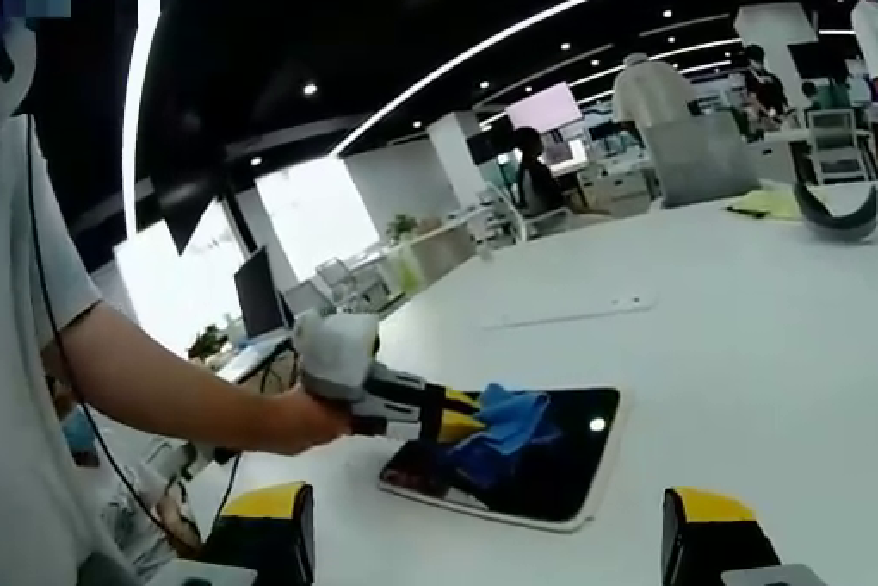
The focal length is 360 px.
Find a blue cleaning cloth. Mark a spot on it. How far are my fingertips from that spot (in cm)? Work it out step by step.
Where the fingertips would meet: pixel (502, 475), depth ~ 12.8 cm
Blue cleaning cloth: pixel (486, 457), depth ~ 31.0 cm
Forward = object depth - fingertip depth = 31.0 - 12.8 = 18.2 cm
Right of the fingertips ~ 0.1 cm
Down from the fingertips ~ 6.1 cm
Straight-line distance = sqrt(forward**2 + right**2 + down**2) = sqrt(18.2**2 + 0.1**2 + 6.1**2) = 19.2 cm
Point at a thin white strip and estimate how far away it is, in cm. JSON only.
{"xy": [462, 57], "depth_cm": 336.9}
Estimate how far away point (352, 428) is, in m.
0.318
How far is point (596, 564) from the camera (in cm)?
18.4
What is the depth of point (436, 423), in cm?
32.9
